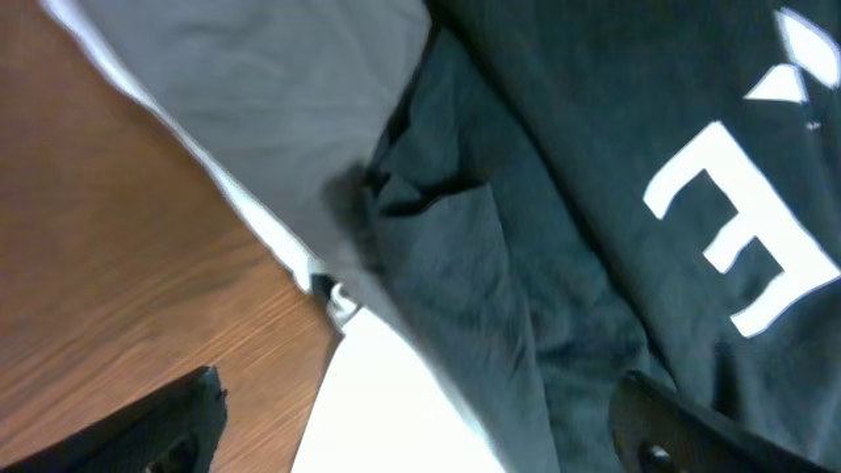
Horizontally in the photo, is the path from the fabric at (602, 185) to the grey garment at (276, 76) to the right or to the left?
1: right
2: left

2

moving the gripper 7 in forward: do the fingertips end up short of the grey garment at (276, 76)?
1: No
2: Yes

1

With respect to the image's vertical axis, is the grey garment at (276, 76) displaced down or up from the fabric at (602, 185)?
1: down
2: up

2

